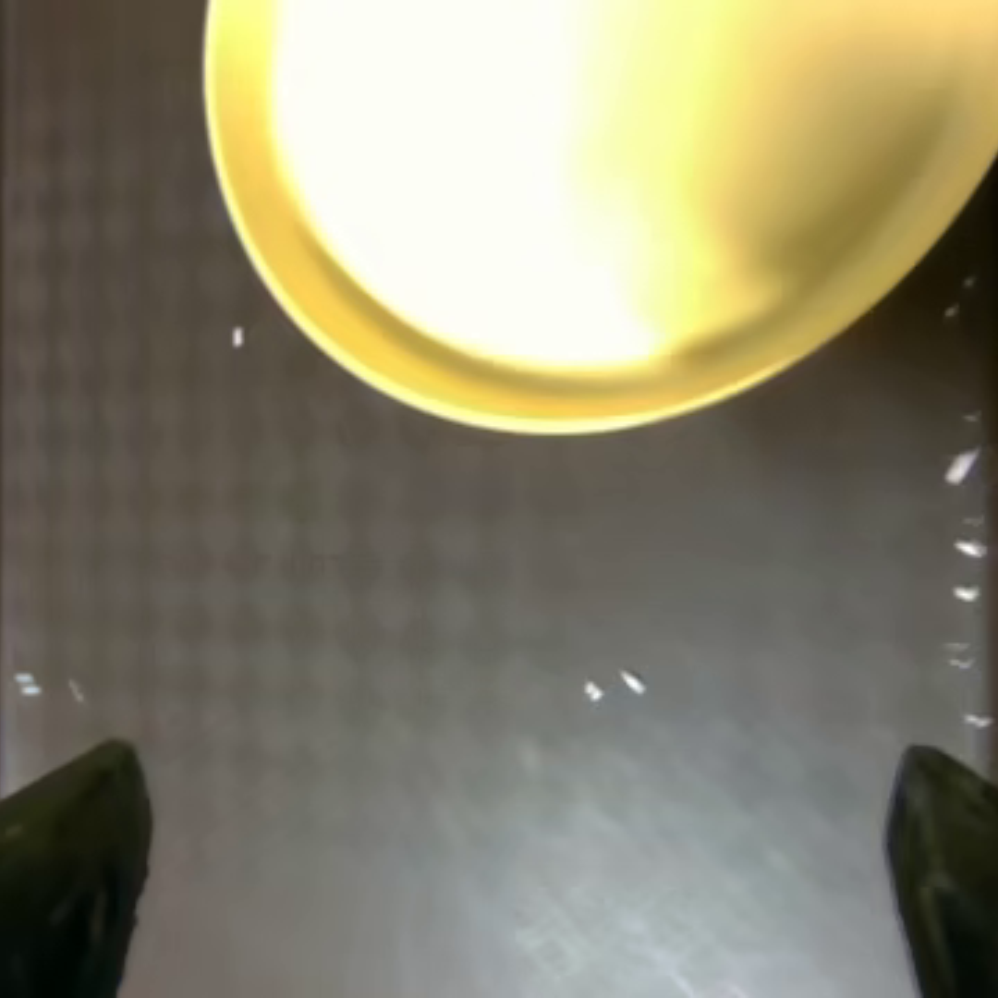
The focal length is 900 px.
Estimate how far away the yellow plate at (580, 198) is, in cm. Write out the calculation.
Physical size ~ 16.0 cm
Edges: (234, 216), (952, 216)
Size in pixels = 952 - 234 = 718 px
Distance = focal length * physical size / size in pixels = 900 * 16.0 / 718 = 20.1 cm
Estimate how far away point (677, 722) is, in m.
0.203
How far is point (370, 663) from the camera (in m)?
0.231
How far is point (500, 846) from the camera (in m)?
0.219
